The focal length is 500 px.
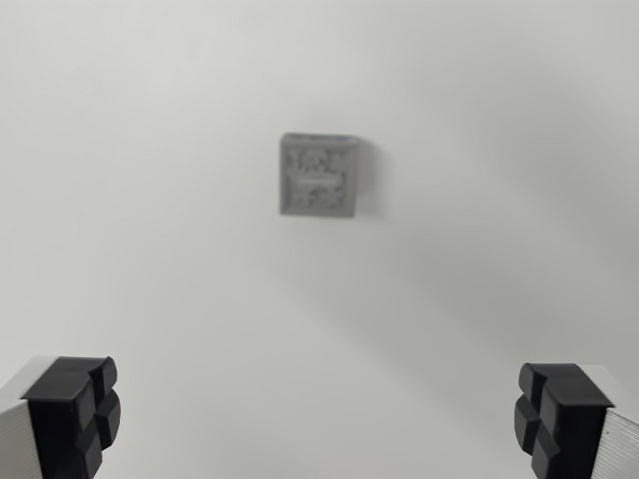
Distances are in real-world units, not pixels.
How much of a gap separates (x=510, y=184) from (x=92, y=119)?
33.5 cm

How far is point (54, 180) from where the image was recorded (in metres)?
0.408

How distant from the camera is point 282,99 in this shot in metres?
0.393

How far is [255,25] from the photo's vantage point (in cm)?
37.8

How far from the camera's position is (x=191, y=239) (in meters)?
0.424

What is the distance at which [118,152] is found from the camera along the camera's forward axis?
15.85 inches

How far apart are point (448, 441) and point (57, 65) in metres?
0.467

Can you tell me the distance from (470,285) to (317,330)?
0.140 m

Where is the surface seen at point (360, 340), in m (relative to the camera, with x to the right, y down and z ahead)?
(0.031, 0.089, 0.454)

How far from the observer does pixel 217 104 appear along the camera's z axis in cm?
39.3

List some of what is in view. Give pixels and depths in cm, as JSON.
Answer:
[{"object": "cube", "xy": [319, 176], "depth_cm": 35.5}]

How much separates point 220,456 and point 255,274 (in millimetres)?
189

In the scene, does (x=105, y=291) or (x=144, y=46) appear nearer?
(x=144, y=46)

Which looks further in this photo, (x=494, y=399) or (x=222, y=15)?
(x=494, y=399)

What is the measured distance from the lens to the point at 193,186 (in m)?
0.411

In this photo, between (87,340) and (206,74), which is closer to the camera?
(206,74)

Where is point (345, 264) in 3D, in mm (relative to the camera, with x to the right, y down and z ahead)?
(17, 20, 432)

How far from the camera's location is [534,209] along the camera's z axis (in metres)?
0.418
